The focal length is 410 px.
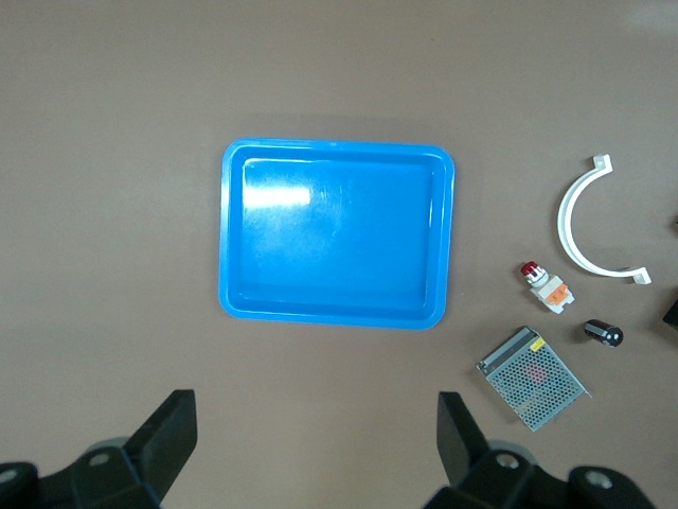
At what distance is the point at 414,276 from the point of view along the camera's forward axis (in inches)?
24.55

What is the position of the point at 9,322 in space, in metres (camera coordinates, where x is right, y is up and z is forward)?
(-0.535, -0.102, 0.653)

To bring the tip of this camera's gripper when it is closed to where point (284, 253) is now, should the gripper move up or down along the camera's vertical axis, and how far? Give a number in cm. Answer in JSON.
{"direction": "up", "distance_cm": 7.0}

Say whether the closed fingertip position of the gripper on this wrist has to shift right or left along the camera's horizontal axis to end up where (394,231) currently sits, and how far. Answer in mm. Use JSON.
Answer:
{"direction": "right", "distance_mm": 89}

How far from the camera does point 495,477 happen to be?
3.86 inches

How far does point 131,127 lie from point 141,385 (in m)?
0.404

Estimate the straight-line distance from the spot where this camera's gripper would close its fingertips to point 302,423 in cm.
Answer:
52.6

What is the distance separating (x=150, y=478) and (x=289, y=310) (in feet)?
1.640

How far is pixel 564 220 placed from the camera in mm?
594

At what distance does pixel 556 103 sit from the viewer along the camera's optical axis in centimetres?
59.7

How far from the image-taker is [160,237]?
63.4 cm

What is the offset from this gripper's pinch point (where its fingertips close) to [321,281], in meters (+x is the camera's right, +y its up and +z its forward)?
(-0.021, 0.028, 0.465)

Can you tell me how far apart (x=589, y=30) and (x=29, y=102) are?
84.3 centimetres

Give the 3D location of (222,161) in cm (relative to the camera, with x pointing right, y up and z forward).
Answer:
(-18.1, 14.8, 62.3)

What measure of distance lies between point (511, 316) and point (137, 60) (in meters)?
0.687

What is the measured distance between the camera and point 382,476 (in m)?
0.651

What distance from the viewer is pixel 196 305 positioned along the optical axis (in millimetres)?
640

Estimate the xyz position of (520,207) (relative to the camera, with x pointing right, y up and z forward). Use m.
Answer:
(0.266, 0.077, 0.611)

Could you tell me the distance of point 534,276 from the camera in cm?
59.4

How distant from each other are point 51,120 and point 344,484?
0.730 m

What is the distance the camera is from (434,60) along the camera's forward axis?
60.0 centimetres

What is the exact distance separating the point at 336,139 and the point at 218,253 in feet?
0.820
